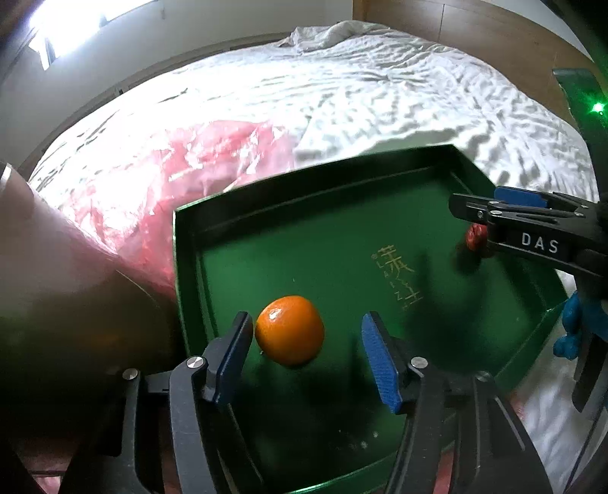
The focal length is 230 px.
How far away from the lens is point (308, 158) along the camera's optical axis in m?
0.226

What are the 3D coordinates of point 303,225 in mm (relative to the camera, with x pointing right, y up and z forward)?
(-1, 25, 189)

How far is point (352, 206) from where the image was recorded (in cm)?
19.9

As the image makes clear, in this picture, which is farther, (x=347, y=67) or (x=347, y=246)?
(x=347, y=67)

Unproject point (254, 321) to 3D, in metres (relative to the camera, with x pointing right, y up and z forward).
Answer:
(-0.034, -0.044, 0.150)

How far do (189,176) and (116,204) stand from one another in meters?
0.101

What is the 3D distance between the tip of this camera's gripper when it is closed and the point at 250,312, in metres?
0.044

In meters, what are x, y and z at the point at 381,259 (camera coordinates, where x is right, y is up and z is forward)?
(0.058, -0.002, 0.172)

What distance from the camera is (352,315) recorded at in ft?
0.494

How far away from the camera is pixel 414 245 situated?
0.178 m

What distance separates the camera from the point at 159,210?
165mm

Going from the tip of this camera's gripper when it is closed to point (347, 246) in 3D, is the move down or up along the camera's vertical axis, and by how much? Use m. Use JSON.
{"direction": "up", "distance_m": 0.043}

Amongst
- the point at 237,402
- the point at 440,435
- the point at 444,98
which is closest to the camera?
the point at 440,435

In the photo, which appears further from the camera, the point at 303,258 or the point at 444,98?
the point at 444,98

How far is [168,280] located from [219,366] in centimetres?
11.0

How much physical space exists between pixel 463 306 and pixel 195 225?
0.738ft

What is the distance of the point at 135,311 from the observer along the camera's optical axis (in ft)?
0.294

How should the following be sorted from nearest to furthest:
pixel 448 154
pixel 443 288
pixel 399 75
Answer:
pixel 443 288, pixel 448 154, pixel 399 75

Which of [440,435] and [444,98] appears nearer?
[440,435]

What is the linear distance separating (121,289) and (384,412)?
16.2 cm

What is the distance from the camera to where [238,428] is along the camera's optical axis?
0.111m

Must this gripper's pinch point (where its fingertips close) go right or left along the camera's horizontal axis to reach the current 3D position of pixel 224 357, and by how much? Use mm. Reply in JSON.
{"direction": "left", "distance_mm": 31}

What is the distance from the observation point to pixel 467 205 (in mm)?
134

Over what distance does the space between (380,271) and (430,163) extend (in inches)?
6.16

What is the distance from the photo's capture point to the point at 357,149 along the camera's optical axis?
238 mm

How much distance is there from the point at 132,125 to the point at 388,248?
0.568 m

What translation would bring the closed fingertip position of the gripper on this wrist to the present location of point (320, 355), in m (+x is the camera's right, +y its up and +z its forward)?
(0.010, -0.028, 0.007)
